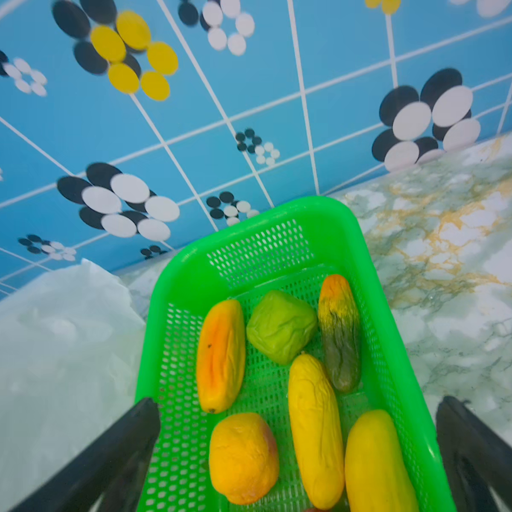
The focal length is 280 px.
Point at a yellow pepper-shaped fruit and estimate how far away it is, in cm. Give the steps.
Pixel: (311, 397)
Opposite edges: (292, 434), (340, 428)
Span in the image = √((340 - 292)² + (434 - 428)²) = 48 px
Actual span ≈ 4.5 cm
Distance = focal length × actual span / span in the image = 280 × 4.5 / 48 = 26.2 cm
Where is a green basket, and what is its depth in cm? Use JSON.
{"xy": [297, 244], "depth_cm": 38.3}
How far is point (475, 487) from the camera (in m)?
0.07
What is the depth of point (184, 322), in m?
0.37
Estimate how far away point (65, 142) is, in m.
0.39
